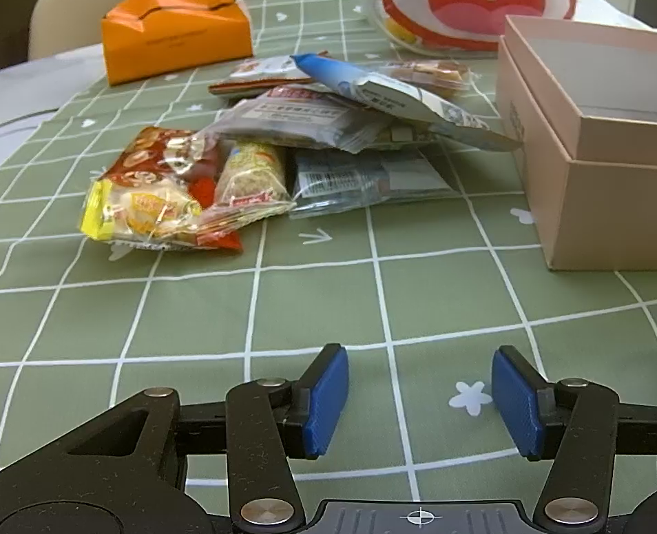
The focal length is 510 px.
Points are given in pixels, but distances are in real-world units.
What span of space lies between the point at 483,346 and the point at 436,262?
5.0 centimetres

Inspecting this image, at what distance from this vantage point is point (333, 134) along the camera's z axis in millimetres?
243

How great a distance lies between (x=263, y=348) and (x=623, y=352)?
12.8 centimetres

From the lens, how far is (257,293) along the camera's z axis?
0.672ft

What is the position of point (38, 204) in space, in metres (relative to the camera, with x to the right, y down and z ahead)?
(-0.186, -0.036, 0.289)

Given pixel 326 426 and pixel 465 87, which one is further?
pixel 465 87

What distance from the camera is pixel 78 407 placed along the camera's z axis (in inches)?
6.54

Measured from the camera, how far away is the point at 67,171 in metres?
0.321

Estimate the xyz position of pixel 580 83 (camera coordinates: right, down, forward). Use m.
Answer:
(0.175, -0.130, 0.315)

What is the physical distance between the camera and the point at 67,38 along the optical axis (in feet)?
3.760

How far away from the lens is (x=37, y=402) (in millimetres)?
168

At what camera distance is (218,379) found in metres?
0.173

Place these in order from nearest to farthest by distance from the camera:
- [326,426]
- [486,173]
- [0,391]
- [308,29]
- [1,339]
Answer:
[326,426], [0,391], [1,339], [486,173], [308,29]

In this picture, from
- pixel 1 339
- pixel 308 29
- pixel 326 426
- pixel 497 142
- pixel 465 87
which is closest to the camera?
pixel 326 426

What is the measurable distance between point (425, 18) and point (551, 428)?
41.1 cm

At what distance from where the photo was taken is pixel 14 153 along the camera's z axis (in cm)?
36.4

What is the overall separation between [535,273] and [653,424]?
0.122 meters

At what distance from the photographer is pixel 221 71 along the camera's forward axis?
0.464 m

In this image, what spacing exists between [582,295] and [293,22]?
21.27 inches

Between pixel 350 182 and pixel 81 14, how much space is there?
1.279 meters

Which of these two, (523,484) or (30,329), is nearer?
(523,484)

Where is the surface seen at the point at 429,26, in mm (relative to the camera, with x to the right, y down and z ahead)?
(84, -214, 418)
